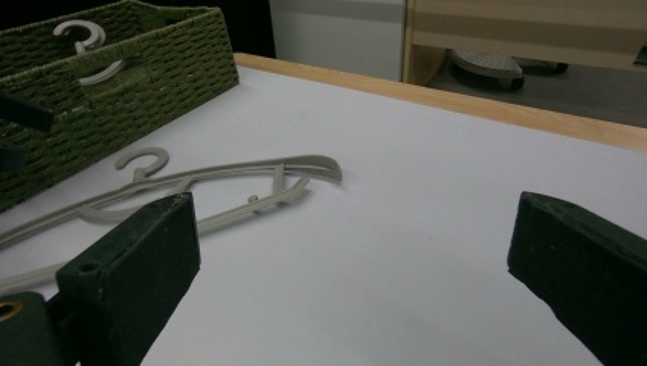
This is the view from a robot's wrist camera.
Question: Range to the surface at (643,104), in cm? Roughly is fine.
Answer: Close to 147 cm.

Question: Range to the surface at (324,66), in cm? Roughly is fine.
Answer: Close to 174 cm.

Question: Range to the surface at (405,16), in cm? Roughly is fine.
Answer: Close to 139 cm.

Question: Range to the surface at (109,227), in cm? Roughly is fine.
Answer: Close to 33 cm.

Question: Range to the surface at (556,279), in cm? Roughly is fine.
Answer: Close to 8 cm.

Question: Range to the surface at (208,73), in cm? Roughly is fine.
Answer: Close to 51 cm.

